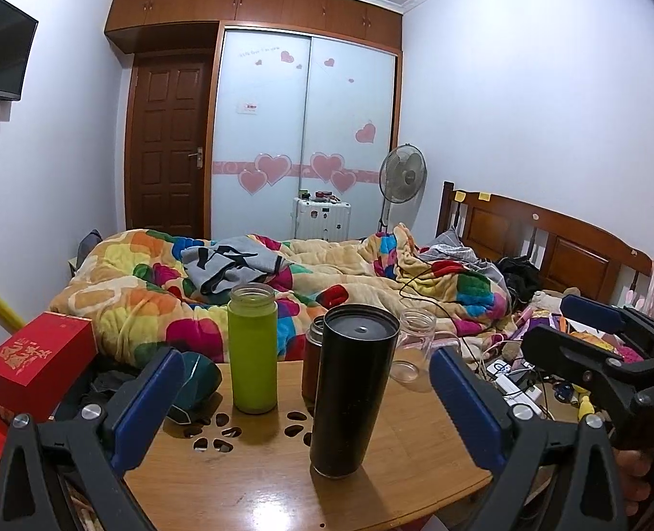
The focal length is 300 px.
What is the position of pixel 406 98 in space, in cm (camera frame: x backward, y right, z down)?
(-218.1, 69.5, -141.8)

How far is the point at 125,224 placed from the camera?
2.459 m

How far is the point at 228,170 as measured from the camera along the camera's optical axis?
6.953 feet

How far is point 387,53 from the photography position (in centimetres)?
209.2

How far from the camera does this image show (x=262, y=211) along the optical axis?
7.556 feet

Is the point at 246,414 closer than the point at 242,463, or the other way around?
the point at 242,463

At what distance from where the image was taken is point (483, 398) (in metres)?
0.081

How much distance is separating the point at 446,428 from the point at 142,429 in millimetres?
424

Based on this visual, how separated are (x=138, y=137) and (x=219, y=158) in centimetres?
108.5

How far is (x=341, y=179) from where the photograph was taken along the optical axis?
2381mm

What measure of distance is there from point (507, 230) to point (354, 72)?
1.752 m

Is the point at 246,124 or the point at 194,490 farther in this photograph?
the point at 246,124

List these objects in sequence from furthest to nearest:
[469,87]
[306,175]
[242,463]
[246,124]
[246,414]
[306,175]
[246,124]
[469,87]
[246,414]
[242,463]

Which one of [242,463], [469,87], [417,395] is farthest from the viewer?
[469,87]

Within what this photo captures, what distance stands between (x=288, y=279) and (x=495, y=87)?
1.590m

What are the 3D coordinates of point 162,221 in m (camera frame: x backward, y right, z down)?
(-2.607, -1.636, -0.443)

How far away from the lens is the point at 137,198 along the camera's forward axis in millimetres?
2449

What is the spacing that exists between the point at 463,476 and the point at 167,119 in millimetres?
3107

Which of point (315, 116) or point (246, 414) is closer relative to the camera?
point (246, 414)

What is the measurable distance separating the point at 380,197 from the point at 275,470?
2.441 meters

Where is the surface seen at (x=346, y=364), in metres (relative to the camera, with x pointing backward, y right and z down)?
(-0.222, 0.016, 0.077)

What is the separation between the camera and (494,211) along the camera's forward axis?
4.665ft

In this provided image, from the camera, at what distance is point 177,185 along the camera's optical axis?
8.341 feet
